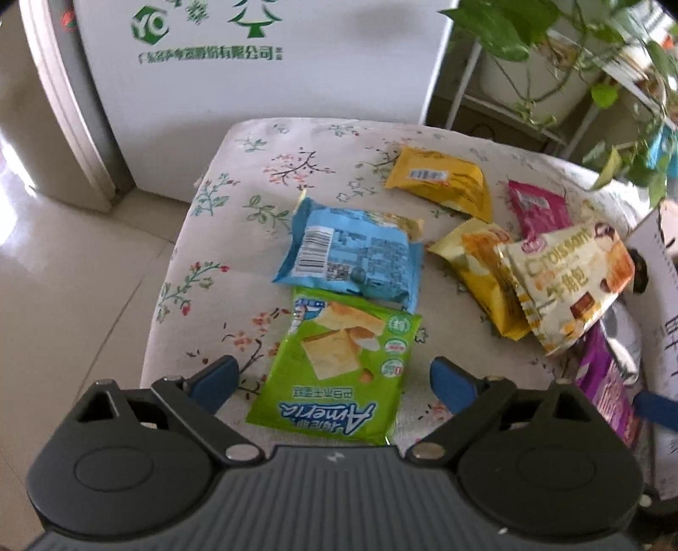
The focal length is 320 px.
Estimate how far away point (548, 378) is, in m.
0.157
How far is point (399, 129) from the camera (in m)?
0.284
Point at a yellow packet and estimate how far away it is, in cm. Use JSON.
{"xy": [441, 182], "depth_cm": 21.3}
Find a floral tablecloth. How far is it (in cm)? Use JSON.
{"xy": [237, 204], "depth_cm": 21.0}
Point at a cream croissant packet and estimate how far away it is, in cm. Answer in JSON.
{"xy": [568, 280], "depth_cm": 13.8}
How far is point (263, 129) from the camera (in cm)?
26.5
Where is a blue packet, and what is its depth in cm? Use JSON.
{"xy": [352, 254], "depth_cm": 16.5}
